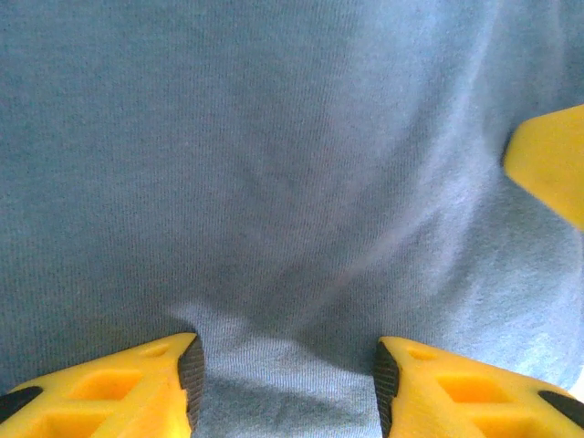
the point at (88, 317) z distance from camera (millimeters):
76
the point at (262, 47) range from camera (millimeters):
76
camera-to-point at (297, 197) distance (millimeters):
85
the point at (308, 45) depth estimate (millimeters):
78
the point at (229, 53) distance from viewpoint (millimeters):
75
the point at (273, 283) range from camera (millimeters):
87
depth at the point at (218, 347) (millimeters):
85
